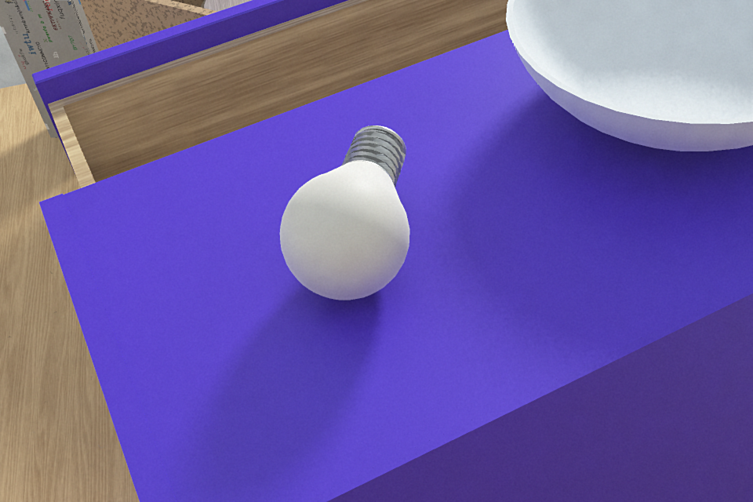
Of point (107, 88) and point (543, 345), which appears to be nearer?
point (543, 345)

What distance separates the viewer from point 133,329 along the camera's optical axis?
1.279ft

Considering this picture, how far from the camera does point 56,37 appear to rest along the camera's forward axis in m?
0.94

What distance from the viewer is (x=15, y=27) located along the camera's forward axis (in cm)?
93.6

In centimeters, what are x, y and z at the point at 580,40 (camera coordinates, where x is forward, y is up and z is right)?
(48.5, 11.2, 10.8)

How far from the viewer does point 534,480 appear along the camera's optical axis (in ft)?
1.27

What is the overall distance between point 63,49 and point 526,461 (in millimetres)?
749

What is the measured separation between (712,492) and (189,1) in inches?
28.50

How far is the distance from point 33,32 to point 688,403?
0.78 metres

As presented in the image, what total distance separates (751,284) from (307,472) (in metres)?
0.20

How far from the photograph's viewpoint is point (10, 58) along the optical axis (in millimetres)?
1491

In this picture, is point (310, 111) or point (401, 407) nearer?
point (401, 407)

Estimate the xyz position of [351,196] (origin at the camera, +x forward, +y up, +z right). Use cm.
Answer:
(35.6, 2.1, -1.0)

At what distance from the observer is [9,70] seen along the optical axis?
1505 millimetres

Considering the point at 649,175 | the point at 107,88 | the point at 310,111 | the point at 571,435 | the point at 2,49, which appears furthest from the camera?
the point at 2,49

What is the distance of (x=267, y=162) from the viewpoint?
458 mm

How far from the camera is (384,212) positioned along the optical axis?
35.9cm
